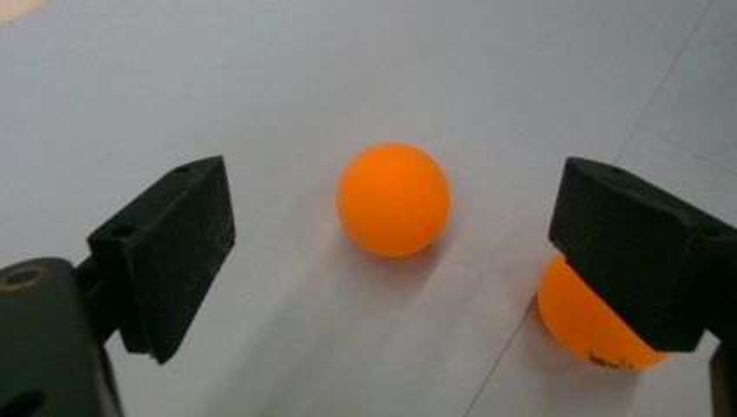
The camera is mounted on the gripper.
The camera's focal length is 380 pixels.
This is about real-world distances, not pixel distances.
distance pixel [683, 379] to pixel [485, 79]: 147 millimetres
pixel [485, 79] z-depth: 191 millimetres
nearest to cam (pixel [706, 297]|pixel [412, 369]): pixel [706, 297]
